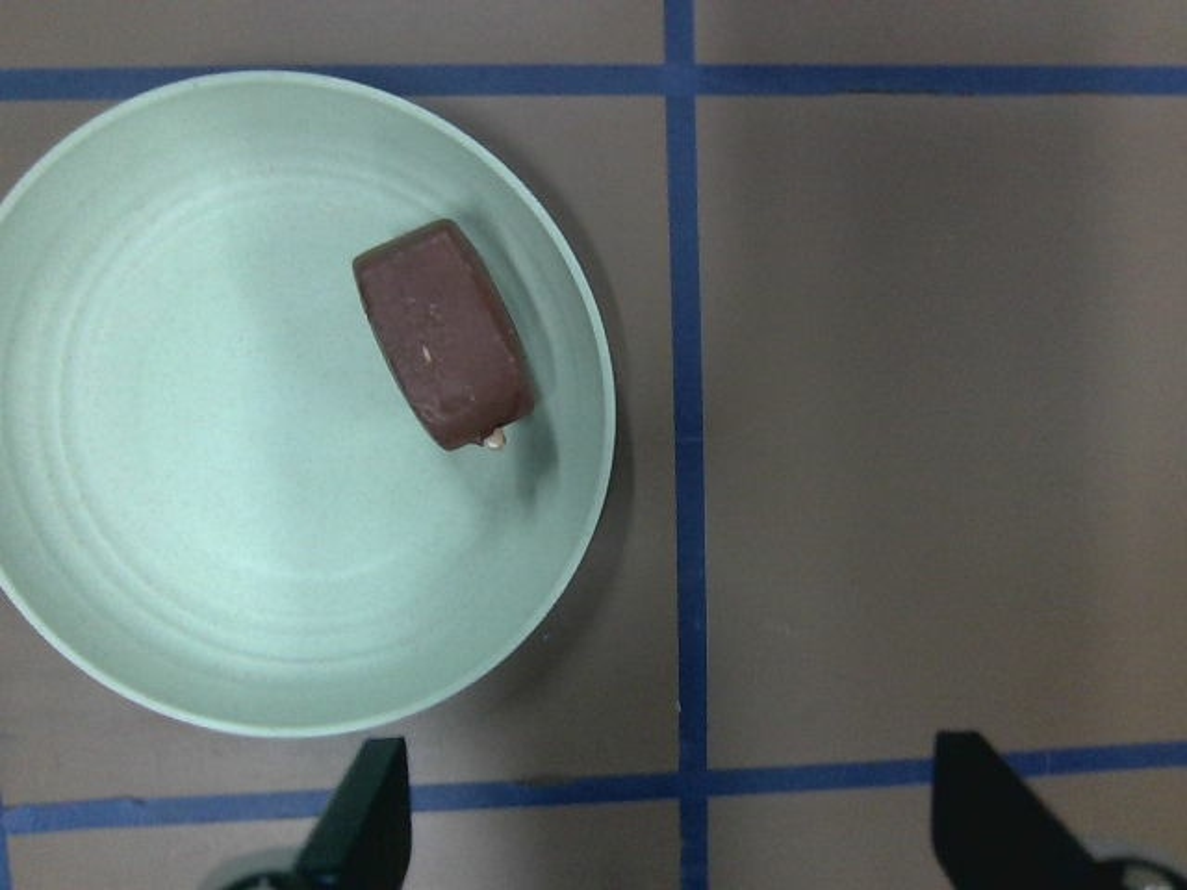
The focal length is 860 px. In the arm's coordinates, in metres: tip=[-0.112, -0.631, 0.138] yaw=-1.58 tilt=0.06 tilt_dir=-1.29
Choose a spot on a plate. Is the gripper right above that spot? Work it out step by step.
Plate: pixel (186, 538)
Spot straight below the gripper: (612, 581)
Error right in the picture ≈ -0.140 m
Error up in the picture ≈ 0.019 m
Picture right, in the arm's axes = (cos(yaw), sin(yaw)) = (cos(-1.58), sin(-1.58)) = (-0.009, -1.000)
Picture up, in the arm's axes = (-sin(yaw), cos(yaw)) = (1.000, -0.009)
Move = error right · picture right + error up · picture up = -0.140 · (-0.009, -1.000) + 0.019 · (1.000, -0.009) = (0.020, 0.140) m
Goal = tip + move = (-0.112, -0.631) + (0.020, 0.140) = (-0.092, -0.491) m
Distance to move = √(0.020² + 0.140²) = 0.141 m
Lined up (within 0.02 m)? 0.141 ≥ 0.02, so no
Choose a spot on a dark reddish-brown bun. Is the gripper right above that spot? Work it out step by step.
Dark reddish-brown bun: pixel (446, 336)
Spot straight below the gripper: (612, 581)
Error right in the picture ≈ -0.050 m
Error up in the picture ≈ 0.083 m
Picture right, in the arm's axes = (cos(yaw), sin(yaw)) = (cos(-1.58), sin(-1.58)) = (-0.009, -1.000)
Picture up, in the arm's axes = (-sin(yaw), cos(yaw)) = (1.000, -0.009)
Move = error right · picture right + error up · picture up = -0.050 · (-0.009, -1.000) + 0.083 · (1.000, -0.009) = (0.083, 0.049) m
Goal = tip + move = (-0.112, -0.631) + (0.083, 0.049) = (-0.029, -0.582) m
Distance to move = √(0.083² + 0.049²) = 0.096 m
Lined up (within 0.02 m)? 0.096 ≥ 0.02, so no
